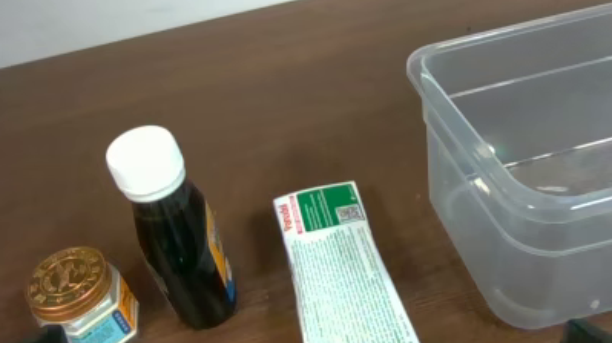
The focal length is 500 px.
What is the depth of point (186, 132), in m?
0.416
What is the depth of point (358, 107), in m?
0.412
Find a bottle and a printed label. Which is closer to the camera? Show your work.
Bottle: pixel (172, 212), depth ≈ 22.0 cm
Printed label: pixel (220, 258), depth ≈ 25.6 cm
Depths: 22.0 < 25.6
Answer: bottle
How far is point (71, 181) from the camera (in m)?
0.387
